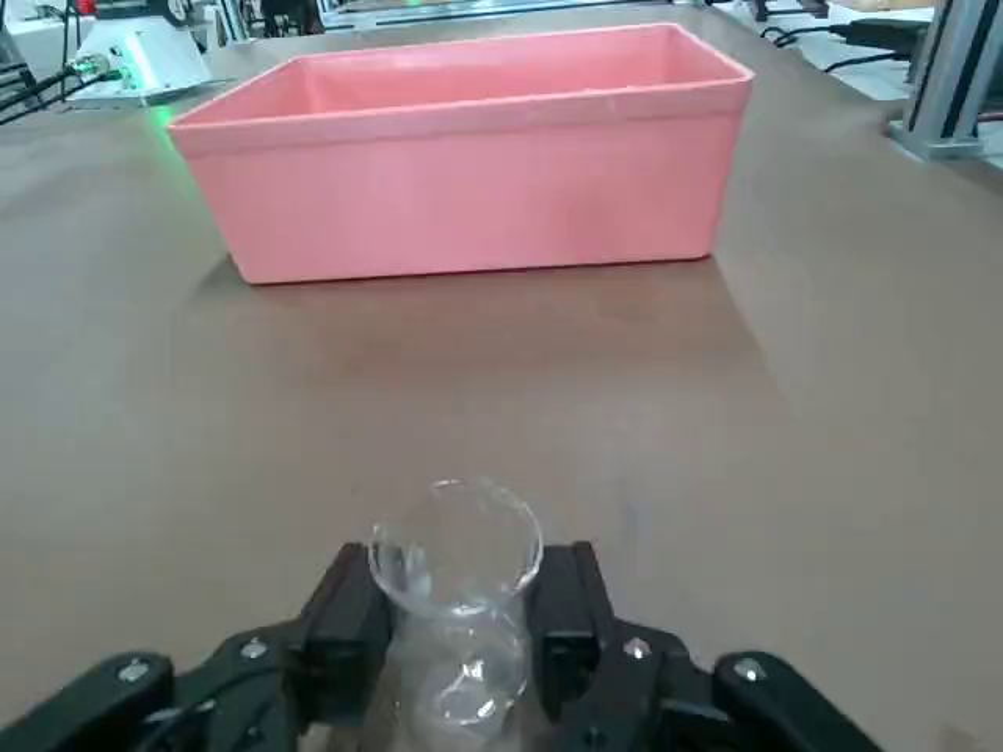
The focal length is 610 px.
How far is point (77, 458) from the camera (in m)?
0.27
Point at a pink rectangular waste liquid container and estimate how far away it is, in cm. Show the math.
Location: (575, 148)
Endpoints: (191, 168), (735, 138)
Size in pixels = √((735 - 191)² + (168 - 138)²) = 545 px
Physical size ≈ 30.1 cm
Distance = focal length × physical size / size in pixels = 610 × 30.1 / 545 = 33.7 cm
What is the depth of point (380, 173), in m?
0.34
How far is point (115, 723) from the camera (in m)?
0.09
